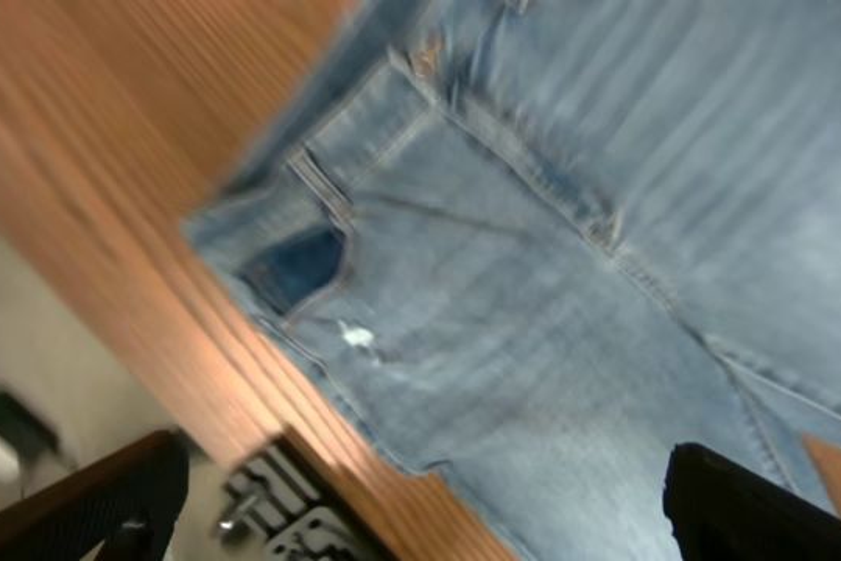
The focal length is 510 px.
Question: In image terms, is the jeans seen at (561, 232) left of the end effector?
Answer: No

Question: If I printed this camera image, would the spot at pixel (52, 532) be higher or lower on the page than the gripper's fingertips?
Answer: Lower

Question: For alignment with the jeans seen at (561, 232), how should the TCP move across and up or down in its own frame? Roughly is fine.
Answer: Right: 4 in, then down: 2 in

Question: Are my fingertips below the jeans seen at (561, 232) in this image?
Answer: Yes

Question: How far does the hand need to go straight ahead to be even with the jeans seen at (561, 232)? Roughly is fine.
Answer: About 10 in

